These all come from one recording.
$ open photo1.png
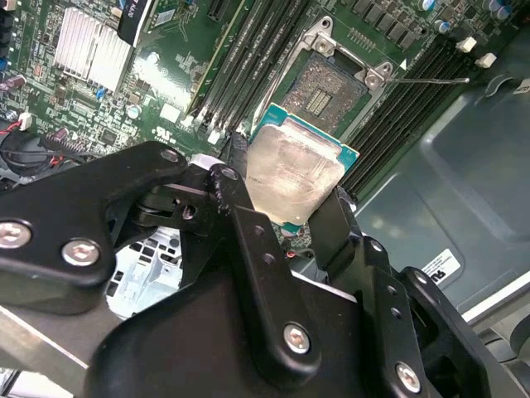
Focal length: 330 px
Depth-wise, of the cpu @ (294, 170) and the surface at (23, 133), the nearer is the cpu @ (294, 170).
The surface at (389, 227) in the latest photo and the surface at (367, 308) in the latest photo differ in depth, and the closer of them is the surface at (367, 308) in the latest photo.
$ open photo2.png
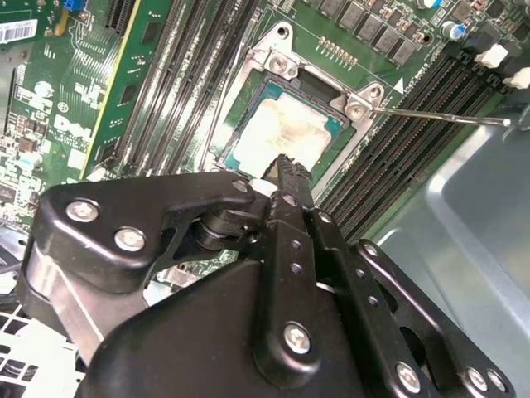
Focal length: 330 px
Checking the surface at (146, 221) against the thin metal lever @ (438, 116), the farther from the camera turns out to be the thin metal lever @ (438, 116).
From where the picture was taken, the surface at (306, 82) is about 16.5 cm away.
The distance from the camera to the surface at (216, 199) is 10.0 cm.
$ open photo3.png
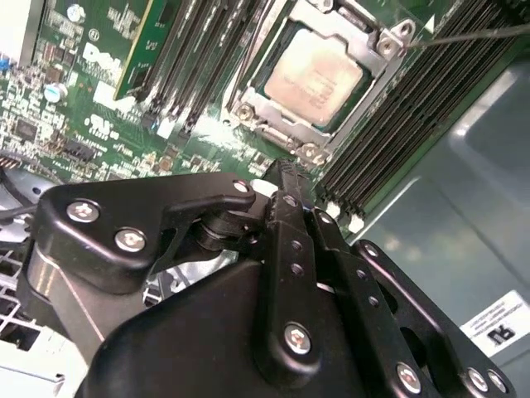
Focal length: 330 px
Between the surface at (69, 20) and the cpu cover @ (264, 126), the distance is 11.4 cm.
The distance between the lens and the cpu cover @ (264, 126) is 19.2 cm.
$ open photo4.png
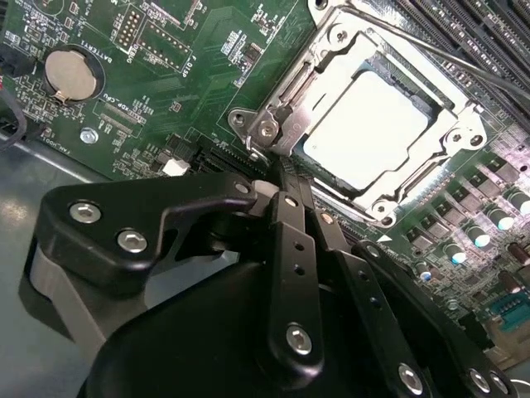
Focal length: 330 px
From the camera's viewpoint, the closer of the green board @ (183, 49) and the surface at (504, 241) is the green board @ (183, 49).
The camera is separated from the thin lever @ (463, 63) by 13.1 cm.
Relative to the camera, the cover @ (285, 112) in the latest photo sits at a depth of 13.9 cm.
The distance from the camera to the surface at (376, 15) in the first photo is 21.6 cm.
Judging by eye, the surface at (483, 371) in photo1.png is 8.2 cm from the camera.
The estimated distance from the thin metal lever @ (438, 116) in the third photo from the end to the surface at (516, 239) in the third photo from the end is 6.6 cm.
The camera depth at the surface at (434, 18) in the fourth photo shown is 12.3 cm.
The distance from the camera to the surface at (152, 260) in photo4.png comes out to 6.9 cm.
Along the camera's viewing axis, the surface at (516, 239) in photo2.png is 14.2 cm out.
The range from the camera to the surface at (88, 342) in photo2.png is 6.0 cm.
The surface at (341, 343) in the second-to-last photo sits 7.5 cm from the camera.
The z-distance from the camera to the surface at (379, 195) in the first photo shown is 29.0 cm.
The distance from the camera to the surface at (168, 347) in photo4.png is 5.7 cm.
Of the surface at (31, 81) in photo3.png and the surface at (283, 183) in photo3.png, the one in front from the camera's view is the surface at (283, 183) in photo3.png.
